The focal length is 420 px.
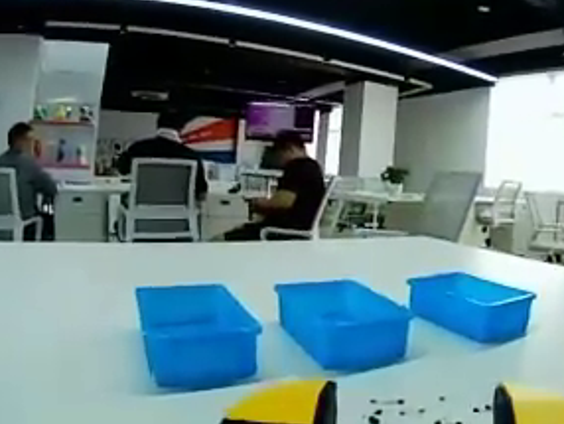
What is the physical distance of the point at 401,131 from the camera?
5.228 meters

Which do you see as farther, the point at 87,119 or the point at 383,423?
the point at 87,119

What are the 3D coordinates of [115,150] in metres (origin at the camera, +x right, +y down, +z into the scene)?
(-2.233, -0.746, 5.145)

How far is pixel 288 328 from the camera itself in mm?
531

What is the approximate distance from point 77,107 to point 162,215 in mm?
1747

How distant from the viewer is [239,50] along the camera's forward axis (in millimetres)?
4755

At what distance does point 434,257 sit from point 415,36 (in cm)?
373.2

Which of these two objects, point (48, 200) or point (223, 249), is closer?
point (223, 249)

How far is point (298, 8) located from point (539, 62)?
8.887 feet

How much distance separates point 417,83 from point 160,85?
334.0 cm

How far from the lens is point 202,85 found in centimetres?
521.9

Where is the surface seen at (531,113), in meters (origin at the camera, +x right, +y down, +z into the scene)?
(2.742, -1.119, 3.964)

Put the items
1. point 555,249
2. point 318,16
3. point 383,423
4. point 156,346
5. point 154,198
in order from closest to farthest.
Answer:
point 383,423 → point 156,346 → point 154,198 → point 555,249 → point 318,16

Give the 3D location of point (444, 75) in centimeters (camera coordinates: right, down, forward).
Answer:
(186.4, -162.2, 446.5)

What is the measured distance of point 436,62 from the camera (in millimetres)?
4171

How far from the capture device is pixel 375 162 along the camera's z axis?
4.843 m

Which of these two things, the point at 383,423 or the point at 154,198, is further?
the point at 154,198

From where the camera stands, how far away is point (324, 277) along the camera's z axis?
840 mm

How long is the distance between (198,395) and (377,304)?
10.60 inches

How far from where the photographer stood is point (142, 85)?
5.243 metres

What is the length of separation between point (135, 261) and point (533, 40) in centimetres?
427.7

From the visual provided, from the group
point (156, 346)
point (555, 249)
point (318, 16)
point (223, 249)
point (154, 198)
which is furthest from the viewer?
point (318, 16)

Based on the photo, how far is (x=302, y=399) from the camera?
0.096 metres
